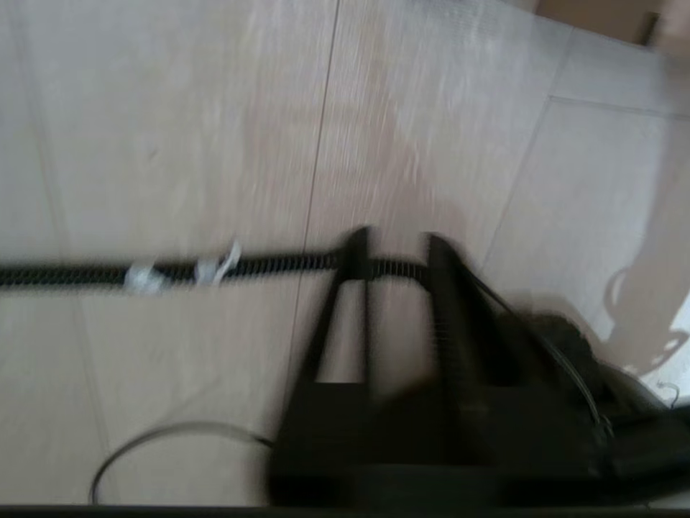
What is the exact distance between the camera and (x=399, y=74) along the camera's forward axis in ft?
1.200

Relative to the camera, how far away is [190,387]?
0.514m

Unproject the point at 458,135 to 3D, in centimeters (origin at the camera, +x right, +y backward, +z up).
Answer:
(9.9, -40.6, 10.7)

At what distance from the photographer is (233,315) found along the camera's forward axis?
0.468 m

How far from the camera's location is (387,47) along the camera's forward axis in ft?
1.158

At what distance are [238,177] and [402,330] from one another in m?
0.241

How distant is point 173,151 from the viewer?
364 mm

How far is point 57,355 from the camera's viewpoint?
1.477 feet

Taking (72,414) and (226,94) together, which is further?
(72,414)

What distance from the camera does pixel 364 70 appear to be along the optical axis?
1.176 ft

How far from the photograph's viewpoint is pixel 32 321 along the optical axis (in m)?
0.423

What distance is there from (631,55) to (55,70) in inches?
17.63

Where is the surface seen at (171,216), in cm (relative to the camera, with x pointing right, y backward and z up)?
(-14.4, -39.4, 3.6)

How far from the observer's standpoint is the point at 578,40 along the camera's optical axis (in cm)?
37.8

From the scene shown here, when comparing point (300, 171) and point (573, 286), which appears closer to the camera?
point (300, 171)

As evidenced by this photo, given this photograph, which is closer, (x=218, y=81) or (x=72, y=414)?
(x=218, y=81)

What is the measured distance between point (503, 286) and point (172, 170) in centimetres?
36.2

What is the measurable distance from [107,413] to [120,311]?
0.487 feet

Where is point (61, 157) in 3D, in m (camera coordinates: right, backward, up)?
(-0.207, -0.348, 0.074)

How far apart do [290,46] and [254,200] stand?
0.126 m

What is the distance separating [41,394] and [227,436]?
0.677ft
